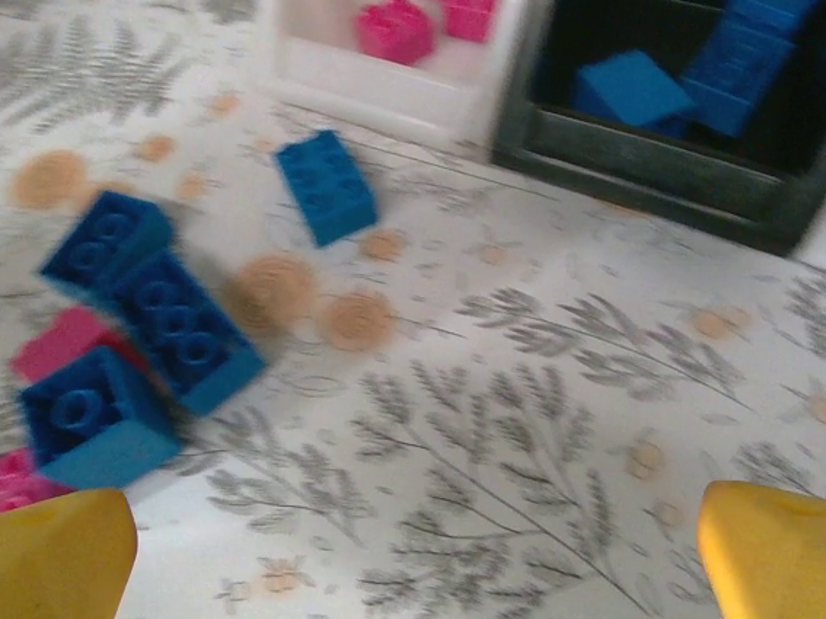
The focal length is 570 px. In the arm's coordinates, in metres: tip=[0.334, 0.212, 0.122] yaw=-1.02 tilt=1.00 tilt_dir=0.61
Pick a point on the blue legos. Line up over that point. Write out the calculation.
Blue legos: pixel (158, 313)
Going straight down, the gripper lands at: (444, 581)
Gap right in the image ≈ -0.105 m
Gap up in the image ≈ 0.094 m
Image right, in the arm's axes = (cos(yaw), sin(yaw)) = (cos(-1.02), sin(-1.02)) = (0.523, -0.852)
Image up, in the arm's axes = (-sin(yaw), cos(yaw)) = (0.852, 0.523)
Move = gap right * image right + gap up * image up = -0.105 * (0.523, -0.852) + 0.094 * (0.852, 0.523) = (0.025, 0.139) m
Target = tip + move = (0.334, 0.212) + (0.025, 0.139) = (0.359, 0.351) m
Length of the move = sqrt(0.025^2 + 0.139^2) = 0.141 m
Lined up before moving (within 0.02 m)? 0.141 >= 0.02, so no
